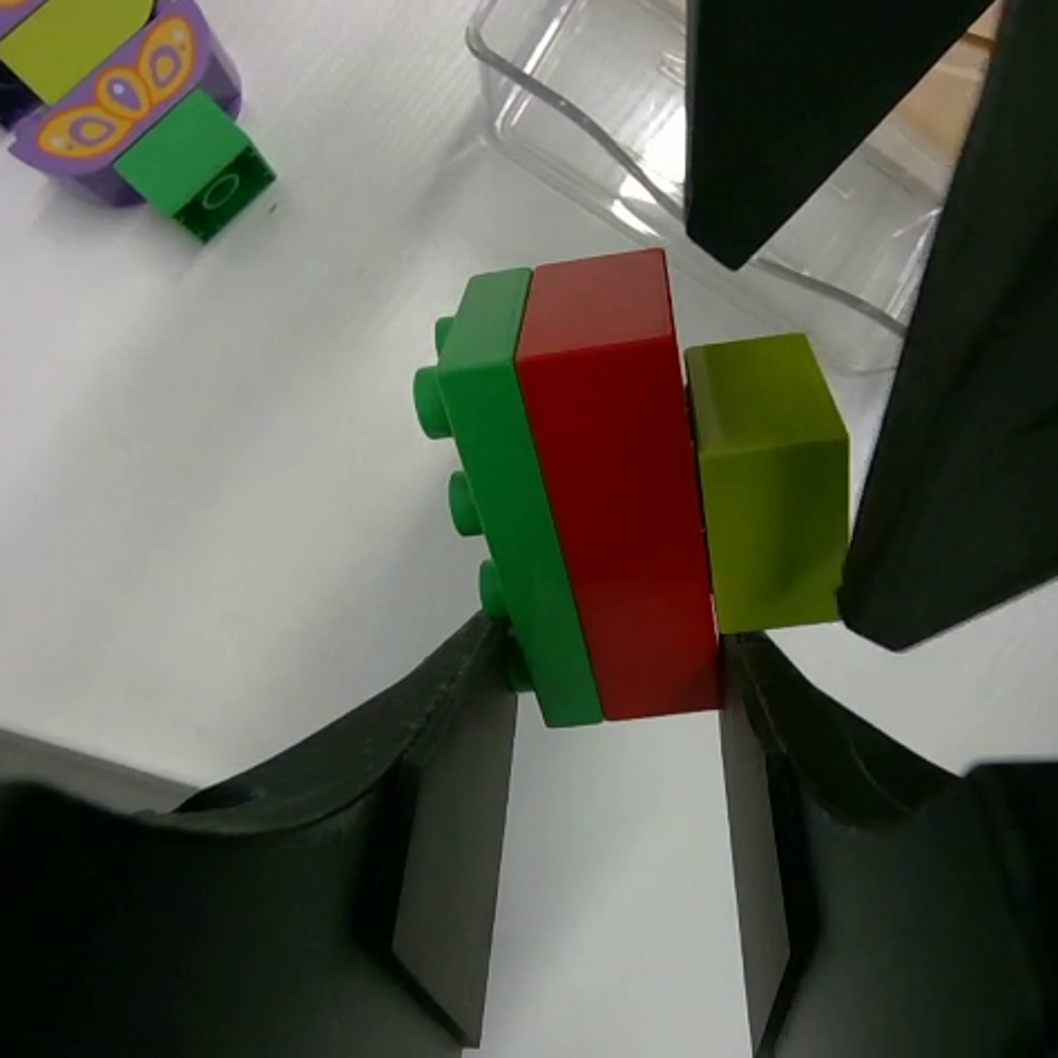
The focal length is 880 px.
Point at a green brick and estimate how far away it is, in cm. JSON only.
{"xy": [771, 438], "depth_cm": 11.0}
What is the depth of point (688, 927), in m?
0.305
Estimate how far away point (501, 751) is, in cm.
12.7
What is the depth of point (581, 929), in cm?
29.9
